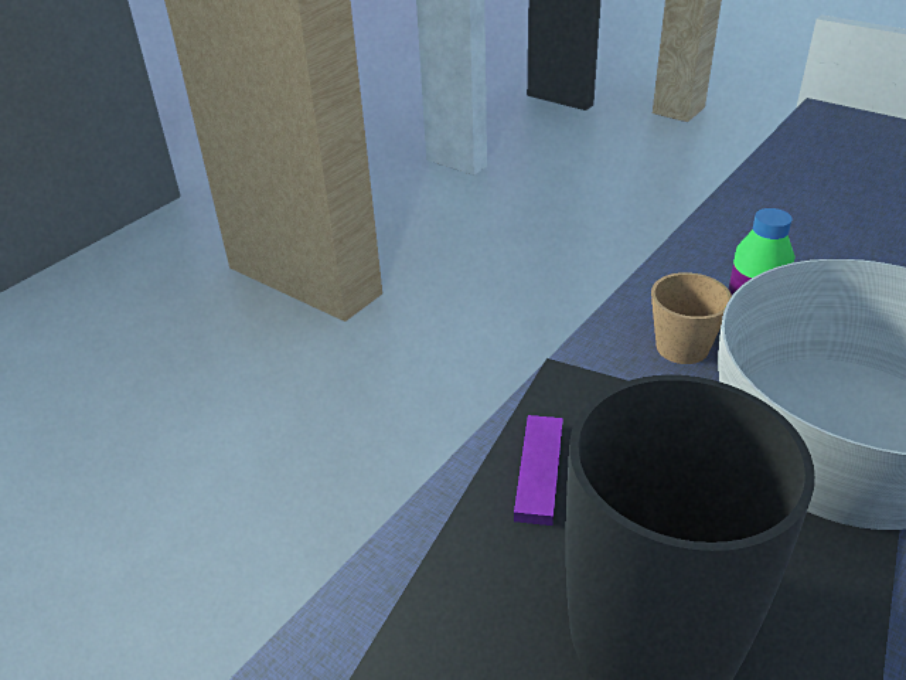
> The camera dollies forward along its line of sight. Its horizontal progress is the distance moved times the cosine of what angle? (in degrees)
39°.
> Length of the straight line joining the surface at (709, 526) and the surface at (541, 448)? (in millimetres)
160 millimetres.
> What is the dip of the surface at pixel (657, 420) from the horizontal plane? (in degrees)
89°.
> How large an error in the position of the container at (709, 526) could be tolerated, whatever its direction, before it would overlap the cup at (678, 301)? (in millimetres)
207 millimetres.
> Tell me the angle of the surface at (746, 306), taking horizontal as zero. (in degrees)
84°.
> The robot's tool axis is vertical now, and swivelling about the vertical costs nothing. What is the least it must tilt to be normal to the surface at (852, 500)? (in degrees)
76°.
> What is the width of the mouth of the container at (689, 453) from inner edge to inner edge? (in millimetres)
118 millimetres.
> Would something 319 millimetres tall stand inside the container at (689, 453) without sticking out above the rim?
No.
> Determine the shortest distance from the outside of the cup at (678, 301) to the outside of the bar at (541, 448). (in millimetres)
130 millimetres.
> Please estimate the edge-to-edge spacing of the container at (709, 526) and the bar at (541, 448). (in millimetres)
49 millimetres.
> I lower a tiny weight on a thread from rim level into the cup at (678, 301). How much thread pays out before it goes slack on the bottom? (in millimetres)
53 millimetres.
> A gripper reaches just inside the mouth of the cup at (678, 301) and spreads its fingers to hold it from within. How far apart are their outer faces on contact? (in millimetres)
63 millimetres.
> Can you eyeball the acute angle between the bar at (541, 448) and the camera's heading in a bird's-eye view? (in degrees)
11°.
